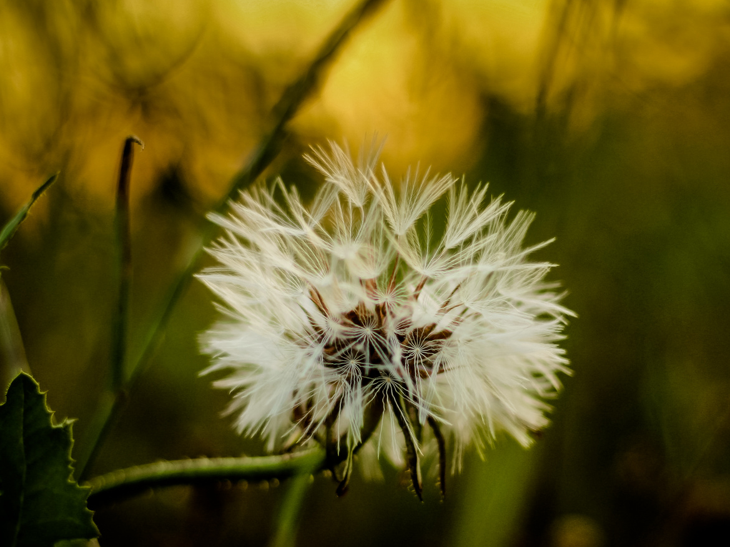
Query: How far off is the dandelion seed from whoever took this picture (centimeters)?
Result: 9.7 centimetres.
Query: How far off is the curved stem @ 198,473 from whoever took this picture (centimeters)?
Result: 7.4 centimetres.
Query: Estimate how far from the lens the spot at pixel 508,332 is. Answer in centimeters.
Result: 9.2 centimetres.
Query: What's the distance from my viewpoint to the spot at pixel 279,305 (centimeters)?
Result: 9.4 centimetres.
Query: What depth would a depth sensor at the camera report for the spot at pixel 332,330 (centimeters)?
Result: 9.5 centimetres.
Query: Under 20 centimetres from the camera, the spot at pixel 451,336?
Result: Yes.
